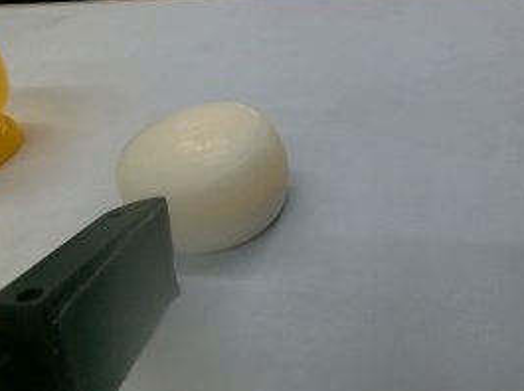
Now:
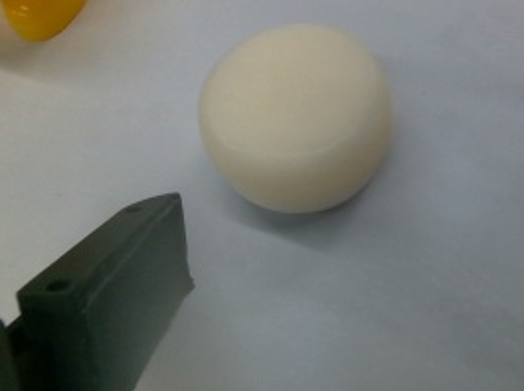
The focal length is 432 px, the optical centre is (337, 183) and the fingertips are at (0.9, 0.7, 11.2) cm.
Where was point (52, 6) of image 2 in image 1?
out of view
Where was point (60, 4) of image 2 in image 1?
out of view
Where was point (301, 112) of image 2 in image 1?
[204, 147]
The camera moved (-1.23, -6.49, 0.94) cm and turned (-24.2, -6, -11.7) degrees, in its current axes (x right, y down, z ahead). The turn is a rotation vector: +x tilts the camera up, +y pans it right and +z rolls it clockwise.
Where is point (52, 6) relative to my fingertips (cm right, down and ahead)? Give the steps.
Match in image 1: out of view, so can't triangulate
Depth: about 20.7 cm
Right of the camera: about -13.8 cm
Down from the camera: about -8.6 cm
Offset = (right, down, depth) - fingertips = (-13.8, -8.6, 20.7) - (0.9, 0.7, 11.2) = (-14.7, -9.3, 9.5) cm
Is that point where the fingertips would close? no
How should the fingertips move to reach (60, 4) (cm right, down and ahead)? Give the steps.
Match in image 1: out of view, so can't triangulate
Depth: about 21.0 cm
Right of the camera: about -13.6 cm
Down from the camera: about -8.8 cm
Offset = (right, down, depth) - fingertips = (-13.6, -8.8, 21.0) - (0.9, 0.7, 11.2) = (-14.5, -9.5, 9.8) cm
Is that point where the fingertips would close? no
